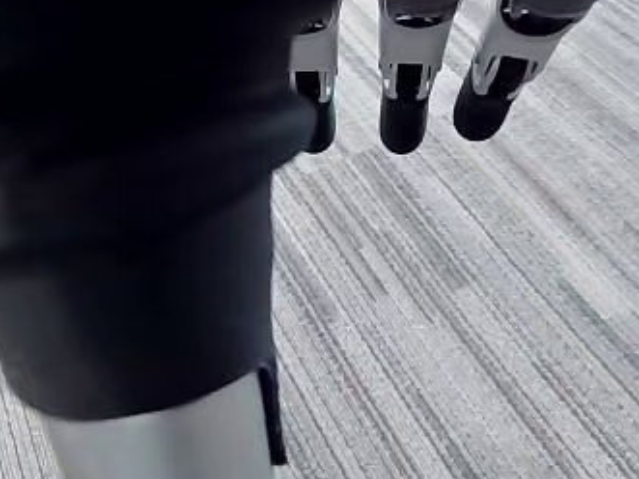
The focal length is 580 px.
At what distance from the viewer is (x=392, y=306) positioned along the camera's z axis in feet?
2.120

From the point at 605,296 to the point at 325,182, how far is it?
0.355m

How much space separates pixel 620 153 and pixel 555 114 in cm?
10.0

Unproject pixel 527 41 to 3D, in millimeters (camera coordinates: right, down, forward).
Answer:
(50, -47, 145)

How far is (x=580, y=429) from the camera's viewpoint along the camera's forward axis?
55.6 centimetres

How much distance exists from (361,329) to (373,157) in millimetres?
258

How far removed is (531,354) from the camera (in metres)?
0.605

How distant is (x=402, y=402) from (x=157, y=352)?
55.5cm

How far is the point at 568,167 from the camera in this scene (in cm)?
75.7

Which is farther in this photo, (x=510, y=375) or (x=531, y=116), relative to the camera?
(x=531, y=116)

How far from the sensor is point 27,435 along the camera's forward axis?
56.4 cm

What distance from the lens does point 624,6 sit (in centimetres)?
94.6

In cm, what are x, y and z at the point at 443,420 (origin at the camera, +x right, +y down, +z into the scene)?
(12.1, 17.7, 56.6)

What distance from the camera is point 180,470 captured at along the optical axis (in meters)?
0.059

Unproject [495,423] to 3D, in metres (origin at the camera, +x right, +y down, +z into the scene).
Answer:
(0.171, 0.180, 0.563)

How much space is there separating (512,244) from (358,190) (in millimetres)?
199

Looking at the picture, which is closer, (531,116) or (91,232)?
(91,232)

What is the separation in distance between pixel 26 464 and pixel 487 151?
643mm

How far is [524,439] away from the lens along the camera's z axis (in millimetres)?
552

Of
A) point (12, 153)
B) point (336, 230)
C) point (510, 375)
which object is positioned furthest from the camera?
point (336, 230)

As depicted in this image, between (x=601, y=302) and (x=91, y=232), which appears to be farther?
(x=601, y=302)

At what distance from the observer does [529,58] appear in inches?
6.05

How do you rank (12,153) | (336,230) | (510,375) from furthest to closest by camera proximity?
(336,230)
(510,375)
(12,153)
